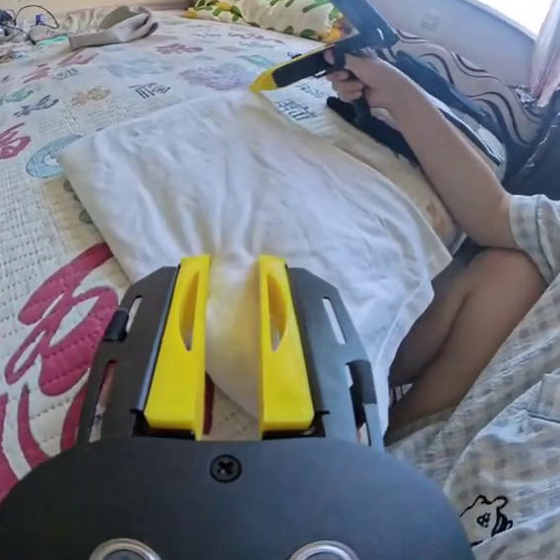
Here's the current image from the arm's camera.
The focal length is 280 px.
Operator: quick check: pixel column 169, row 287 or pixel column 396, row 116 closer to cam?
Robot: Pixel column 169, row 287.
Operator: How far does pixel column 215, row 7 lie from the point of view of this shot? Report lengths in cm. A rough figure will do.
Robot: 96 centimeters.
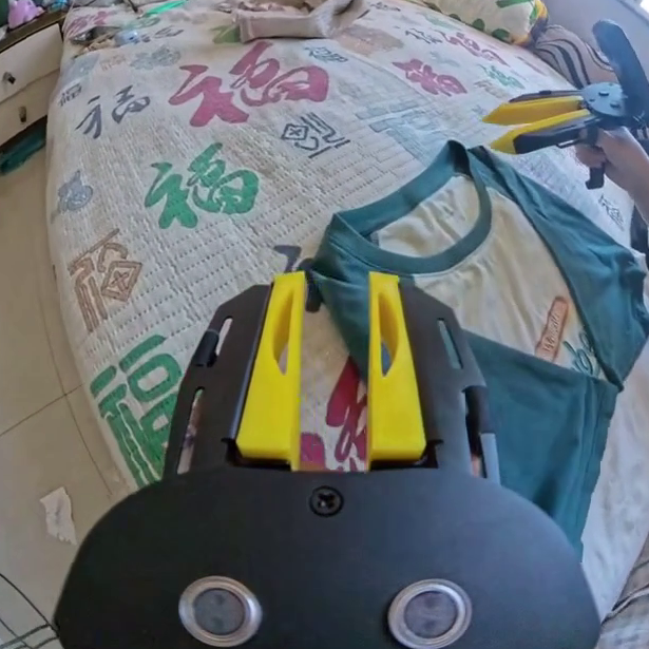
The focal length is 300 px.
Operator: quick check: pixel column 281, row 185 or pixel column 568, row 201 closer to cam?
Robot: Pixel column 281, row 185.
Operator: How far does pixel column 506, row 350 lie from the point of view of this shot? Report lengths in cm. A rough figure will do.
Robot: 22 centimeters.
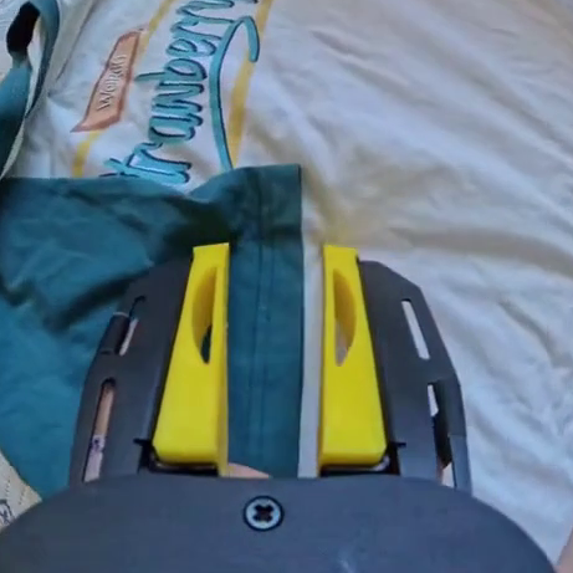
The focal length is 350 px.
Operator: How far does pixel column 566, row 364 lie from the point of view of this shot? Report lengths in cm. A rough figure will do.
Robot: 13 centimeters.
